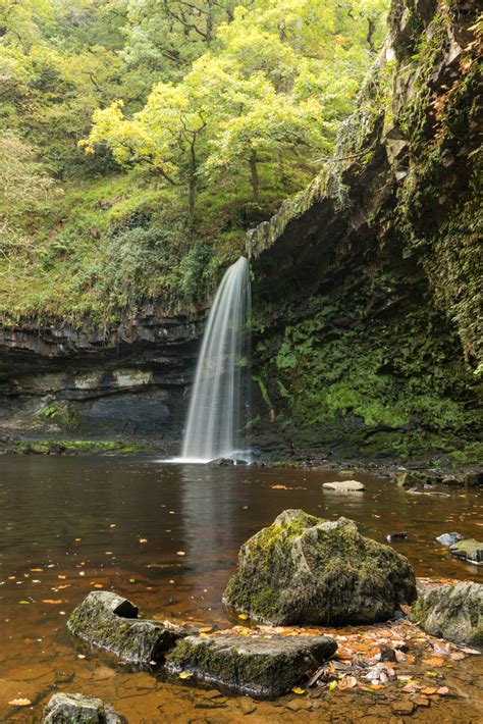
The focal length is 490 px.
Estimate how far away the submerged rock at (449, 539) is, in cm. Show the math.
Edge pixels: (435, 539), (464, 538)
Real size ≈ 33.1 cm
Size in pixels = sqrt((464 - 435)^2 + (539 - 538)^2) = 29 px
Depth = focal length * real size / size in pixels = 490 * 33.1 / 29 = 559.3 cm
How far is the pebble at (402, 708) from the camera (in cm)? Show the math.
Edge pixels: (391, 707), (415, 707)
Real size ≈ 11.9 cm
Size in pixels = 415 - 391 = 24 px
Depth = focal length * real size / size in pixels = 490 * 11.9 / 24 = 243.0 cm
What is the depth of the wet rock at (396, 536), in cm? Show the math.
Edge pixels: (385, 538), (408, 535)
Real size ≈ 26.5 cm
Size in pixels = sqrt((408 - 385)^2 + (538 - 535)^2) = 23 px
Depth = focal length * real size / size in pixels = 490 * 26.5 / 23 = 564.6 cm
